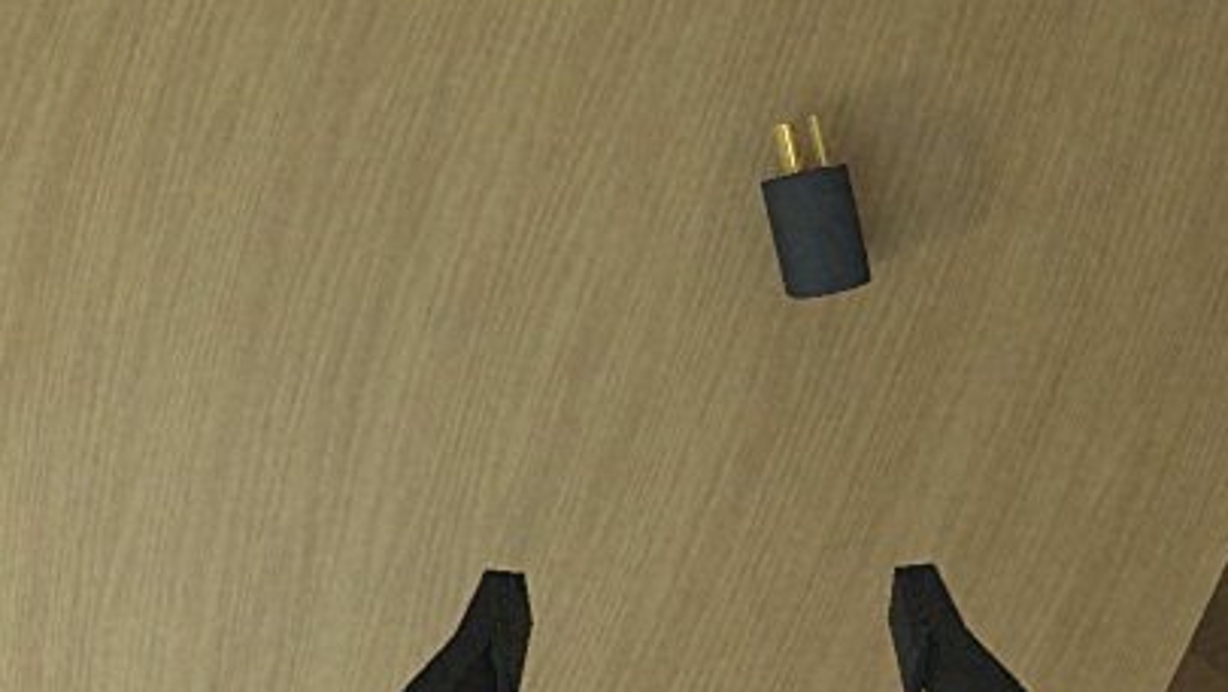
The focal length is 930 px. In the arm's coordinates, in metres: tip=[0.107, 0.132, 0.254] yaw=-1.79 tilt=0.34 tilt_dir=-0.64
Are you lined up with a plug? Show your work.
Plug: at (814, 223)
Where the gripper would land: (631, 386)
Gap right in the picture ~ 0.060 m
Gap up in the picture ~ 0.060 m
Picture right, in the arm's axes = (cos(yaw), sin(yaw)) = (cos(-1.79), sin(-1.79)) = (-0.217, -0.976)
Picture up, in the arm's axes = (-sin(yaw), cos(yaw)) = (0.976, -0.217)
Move = gap right * picture right + gap up * picture up = 0.060 * (-0.217, -0.976) + 0.060 * (0.976, -0.217) = (0.046, -0.072) m
Goal = tip + move = (0.107, 0.132) + (0.046, -0.072) = (0.153, 0.060) m
Distance to move = sqrt(0.046**2 + (-0.072)**2) = 0.085 m
Lined up (within 0.02 m)? 0.085 >= 0.02, so no
